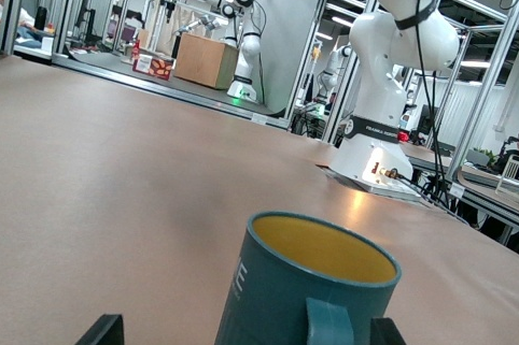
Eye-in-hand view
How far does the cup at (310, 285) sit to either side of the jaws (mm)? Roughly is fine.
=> Right: 25 mm.
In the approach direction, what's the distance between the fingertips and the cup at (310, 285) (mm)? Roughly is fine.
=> 11 mm.
